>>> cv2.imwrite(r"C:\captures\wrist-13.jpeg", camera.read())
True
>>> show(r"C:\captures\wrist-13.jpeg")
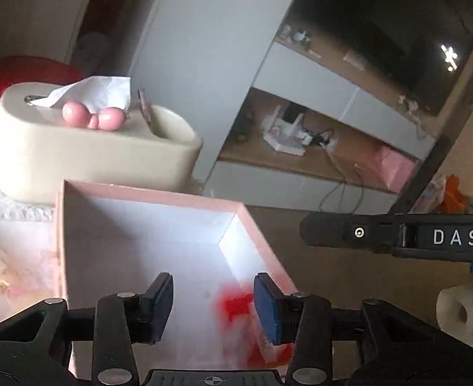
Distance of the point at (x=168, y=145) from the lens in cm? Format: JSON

{"answer_cm": 33.2}

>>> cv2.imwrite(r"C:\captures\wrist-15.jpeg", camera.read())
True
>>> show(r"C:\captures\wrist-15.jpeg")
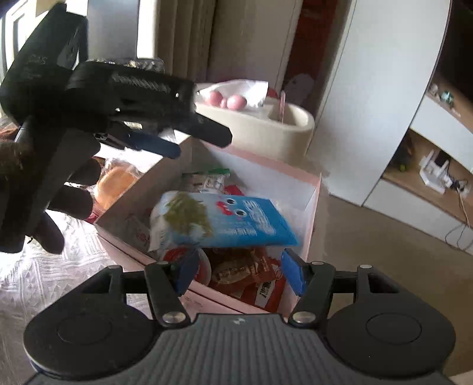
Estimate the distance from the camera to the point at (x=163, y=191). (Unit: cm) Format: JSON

{"answer_cm": 27.0}

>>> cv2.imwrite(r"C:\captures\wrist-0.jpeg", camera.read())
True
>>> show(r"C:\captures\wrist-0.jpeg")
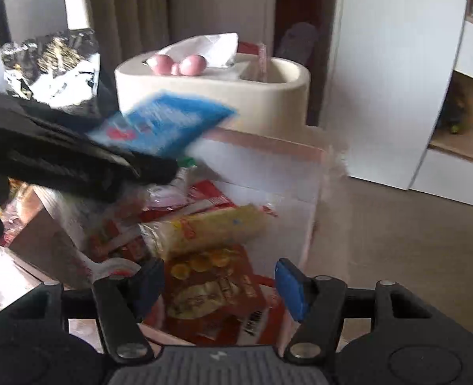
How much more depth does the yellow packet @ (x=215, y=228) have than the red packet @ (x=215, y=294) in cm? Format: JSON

{"answer_cm": 2.8}

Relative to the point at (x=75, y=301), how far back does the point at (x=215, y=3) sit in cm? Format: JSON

{"answer_cm": 63.4}

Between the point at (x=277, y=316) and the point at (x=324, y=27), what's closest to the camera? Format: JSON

{"answer": "point at (x=277, y=316)"}

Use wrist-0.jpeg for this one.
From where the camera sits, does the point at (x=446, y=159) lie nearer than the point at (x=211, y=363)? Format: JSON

{"answer": false}

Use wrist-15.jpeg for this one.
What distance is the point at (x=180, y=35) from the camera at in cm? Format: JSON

{"answer_cm": 49.2}

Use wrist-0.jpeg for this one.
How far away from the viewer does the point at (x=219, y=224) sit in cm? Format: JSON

{"answer_cm": 21.8}

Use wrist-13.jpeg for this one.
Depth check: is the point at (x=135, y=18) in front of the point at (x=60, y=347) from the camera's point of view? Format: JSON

{"answer": false}

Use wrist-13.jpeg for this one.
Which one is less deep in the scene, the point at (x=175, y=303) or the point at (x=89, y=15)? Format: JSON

{"answer": "point at (x=175, y=303)"}

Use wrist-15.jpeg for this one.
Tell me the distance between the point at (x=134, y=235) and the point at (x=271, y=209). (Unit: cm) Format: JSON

{"answer_cm": 15.7}

